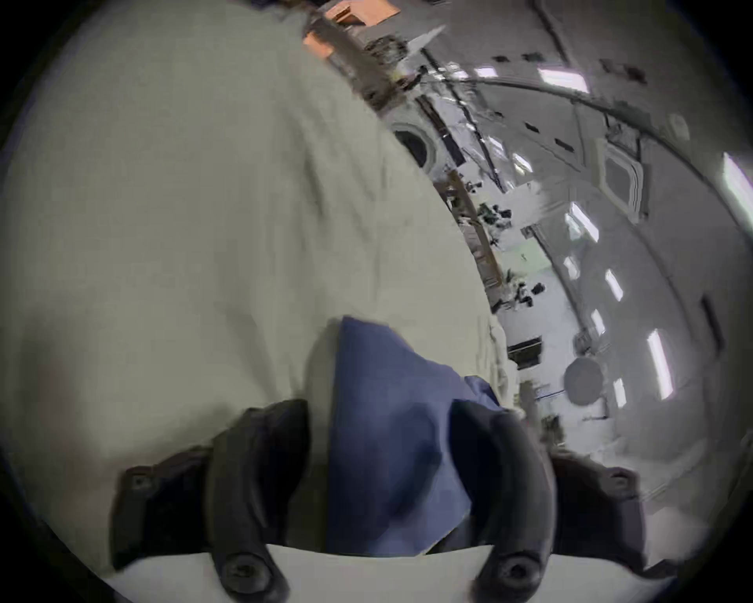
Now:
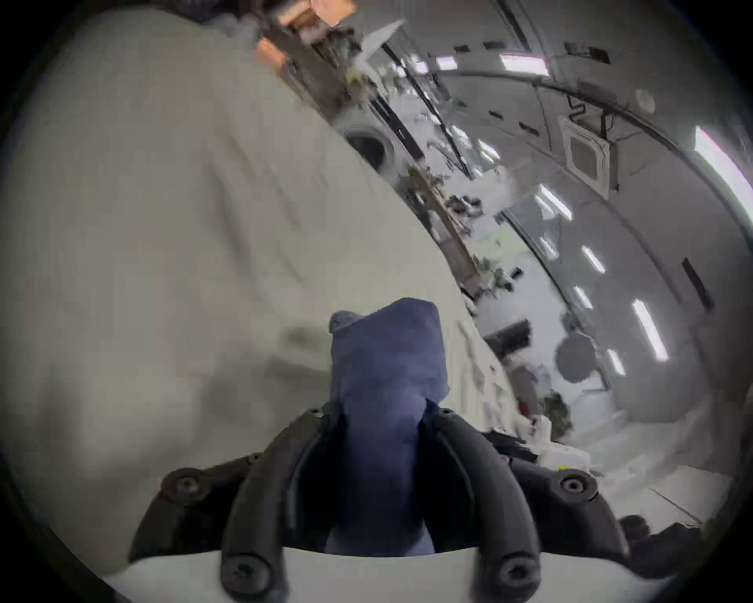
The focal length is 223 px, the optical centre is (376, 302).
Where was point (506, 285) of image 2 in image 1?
[526, 300]
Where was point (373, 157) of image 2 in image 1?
[418, 155]
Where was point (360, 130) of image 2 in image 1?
[405, 128]
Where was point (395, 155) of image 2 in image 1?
[437, 156]
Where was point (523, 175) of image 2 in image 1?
[555, 191]
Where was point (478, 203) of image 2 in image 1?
[507, 214]
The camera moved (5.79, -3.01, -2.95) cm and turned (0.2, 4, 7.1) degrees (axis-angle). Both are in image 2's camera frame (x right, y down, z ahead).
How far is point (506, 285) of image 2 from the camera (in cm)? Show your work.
Match in image 1: (526, 300)
Lens distortion: too large to triangulate
Estimated depth ≈ 385.6 cm
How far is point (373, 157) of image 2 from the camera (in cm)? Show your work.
Match in image 1: (418, 155)
Lens distortion: too large to triangulate
Estimated depth ≈ 134.3 cm
